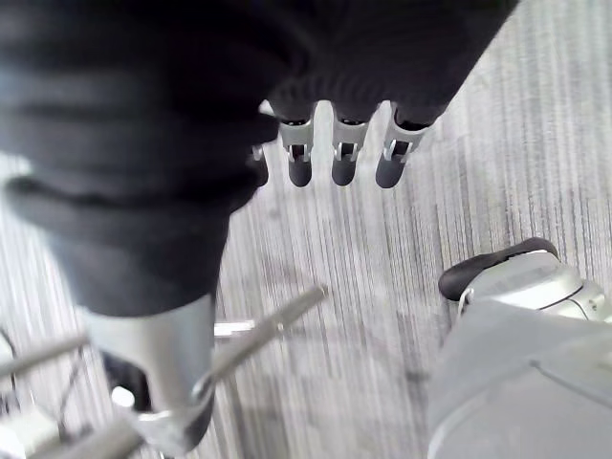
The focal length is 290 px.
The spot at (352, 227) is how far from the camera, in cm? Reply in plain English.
The range from the camera to the spot at (352, 227) is 58.8 cm.

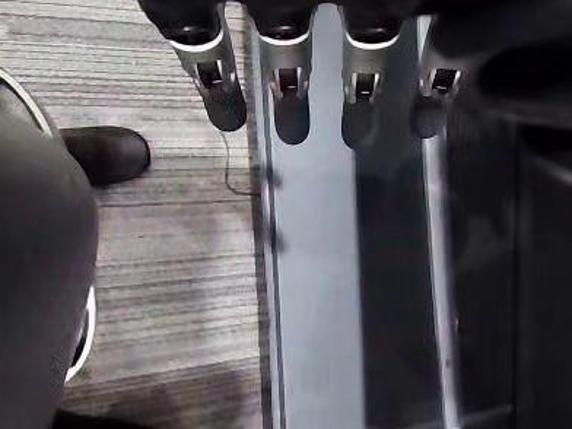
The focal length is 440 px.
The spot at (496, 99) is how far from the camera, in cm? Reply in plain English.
The range from the camera to the spot at (496, 99) is 7.5 cm.

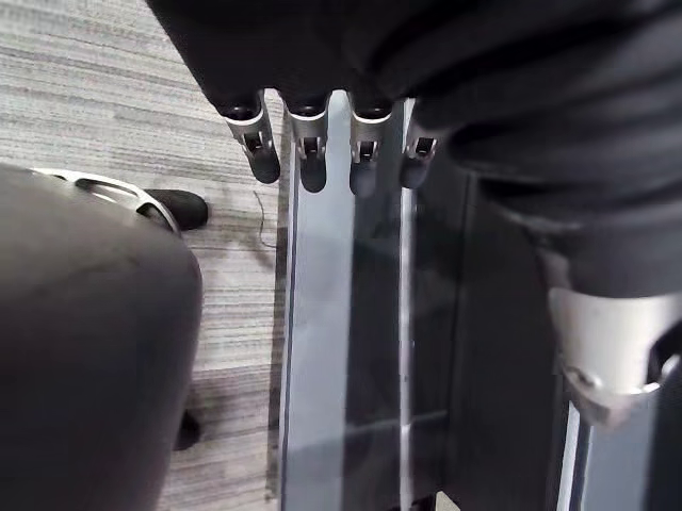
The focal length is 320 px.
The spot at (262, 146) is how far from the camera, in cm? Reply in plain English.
The range from the camera to the spot at (262, 146) is 13.2 cm.

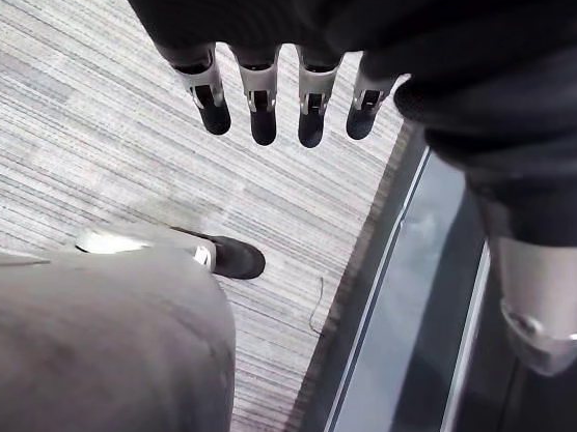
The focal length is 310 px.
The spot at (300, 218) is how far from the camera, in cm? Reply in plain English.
The range from the camera to the spot at (300, 218) is 63.3 cm.

